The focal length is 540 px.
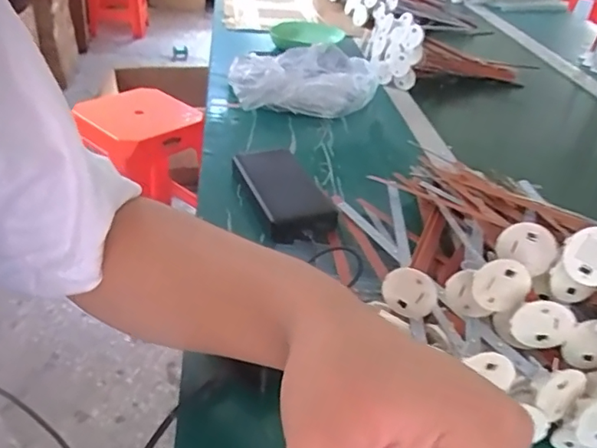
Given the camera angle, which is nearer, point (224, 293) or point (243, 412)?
point (224, 293)

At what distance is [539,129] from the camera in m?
1.07

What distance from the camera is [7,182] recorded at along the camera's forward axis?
27.8 centimetres

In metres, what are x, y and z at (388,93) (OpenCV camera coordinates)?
(0.160, -0.232, 0.967)

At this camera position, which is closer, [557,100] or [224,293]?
[224,293]

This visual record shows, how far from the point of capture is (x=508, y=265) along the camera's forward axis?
36.7 centimetres

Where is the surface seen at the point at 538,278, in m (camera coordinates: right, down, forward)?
(0.173, 0.040, 0.395)

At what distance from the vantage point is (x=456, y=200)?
0.55 meters

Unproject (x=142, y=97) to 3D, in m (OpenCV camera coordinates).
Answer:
(-0.465, -0.379, 1.599)

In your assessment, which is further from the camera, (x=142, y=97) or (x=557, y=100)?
(x=142, y=97)

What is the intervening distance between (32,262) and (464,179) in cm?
43.0

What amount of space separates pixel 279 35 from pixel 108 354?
0.88 meters

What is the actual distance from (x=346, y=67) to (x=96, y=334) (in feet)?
3.22

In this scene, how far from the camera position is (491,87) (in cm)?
109.0

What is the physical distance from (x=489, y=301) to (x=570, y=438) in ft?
0.33

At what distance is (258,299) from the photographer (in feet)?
0.82

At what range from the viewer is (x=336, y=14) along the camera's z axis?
4.551 ft

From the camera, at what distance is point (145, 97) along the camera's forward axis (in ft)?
5.24

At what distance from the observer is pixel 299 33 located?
1136mm

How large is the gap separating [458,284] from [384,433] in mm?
238

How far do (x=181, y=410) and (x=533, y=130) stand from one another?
3.105 feet

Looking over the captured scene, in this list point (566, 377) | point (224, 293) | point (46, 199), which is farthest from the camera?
point (566, 377)

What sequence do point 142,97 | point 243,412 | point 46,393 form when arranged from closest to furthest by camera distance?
point 243,412, point 46,393, point 142,97
